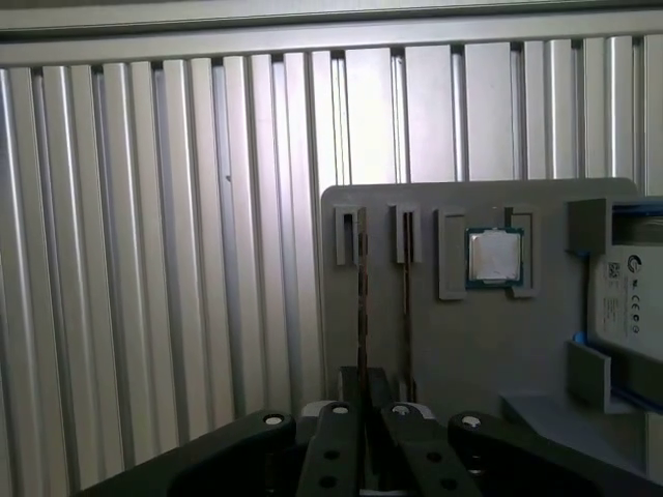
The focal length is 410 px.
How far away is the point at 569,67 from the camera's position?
266 millimetres

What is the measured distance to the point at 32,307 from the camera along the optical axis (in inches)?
10.83

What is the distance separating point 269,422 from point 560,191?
0.242 m

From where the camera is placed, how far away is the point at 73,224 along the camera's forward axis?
0.272m

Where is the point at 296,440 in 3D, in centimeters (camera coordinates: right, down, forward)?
(-0.9, 4.7, 10.3)

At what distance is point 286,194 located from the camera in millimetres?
271

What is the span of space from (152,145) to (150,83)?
41mm

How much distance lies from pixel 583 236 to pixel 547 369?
9.0 centimetres

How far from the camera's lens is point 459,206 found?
260 mm

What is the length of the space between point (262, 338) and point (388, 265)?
0.098 metres

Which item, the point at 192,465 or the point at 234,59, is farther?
the point at 234,59

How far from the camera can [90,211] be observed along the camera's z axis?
0.271 metres

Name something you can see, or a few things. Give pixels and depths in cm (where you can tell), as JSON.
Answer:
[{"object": "square silver chip", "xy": [494, 256], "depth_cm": 25.2}, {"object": "ram", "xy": [363, 300]}]

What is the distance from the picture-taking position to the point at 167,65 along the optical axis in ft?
0.873

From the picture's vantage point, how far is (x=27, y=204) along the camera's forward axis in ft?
0.889

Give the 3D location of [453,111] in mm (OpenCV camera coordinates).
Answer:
(79, -93, 268)

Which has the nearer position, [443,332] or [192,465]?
[192,465]
